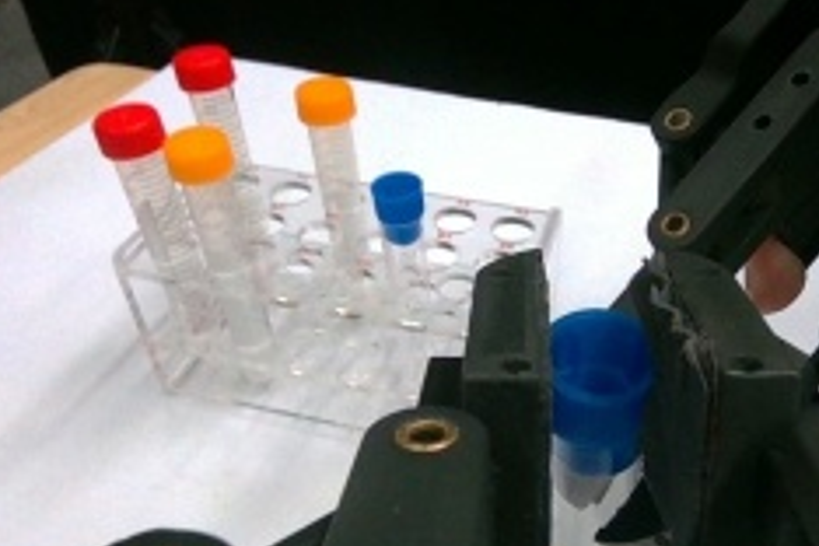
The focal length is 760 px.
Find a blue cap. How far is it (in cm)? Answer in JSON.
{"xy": [600, 344], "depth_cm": 10.1}
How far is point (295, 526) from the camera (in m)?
0.277
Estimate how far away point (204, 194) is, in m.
0.256
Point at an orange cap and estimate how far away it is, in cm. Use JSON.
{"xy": [327, 96], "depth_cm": 27.8}
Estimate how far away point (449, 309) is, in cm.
27.2
